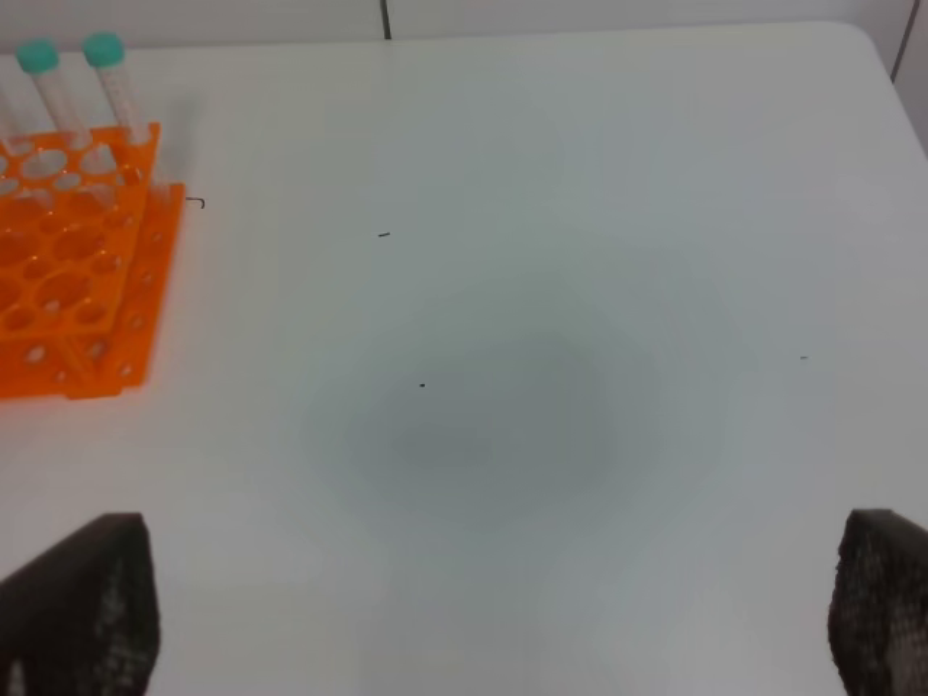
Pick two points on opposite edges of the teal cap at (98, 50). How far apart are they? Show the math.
Actual span: about 2.1 cm
Opposite edges: (84, 54), (122, 45)
Span in the image = sqrt((122 - 84)^2 + (54 - 45)^2) = 39 px
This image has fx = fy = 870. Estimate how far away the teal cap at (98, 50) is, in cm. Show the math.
Distance from the camera = focal length * actual span / span in the image = 870 * 2.1 / 39 = 46.8 cm
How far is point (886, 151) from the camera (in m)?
0.579
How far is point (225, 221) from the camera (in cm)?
56.9
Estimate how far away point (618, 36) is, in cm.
69.2
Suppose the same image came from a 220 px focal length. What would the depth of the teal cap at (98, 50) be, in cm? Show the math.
Distance from the camera = focal length * actual span / span in the image = 220 * 2.1 / 39 = 11.8 cm
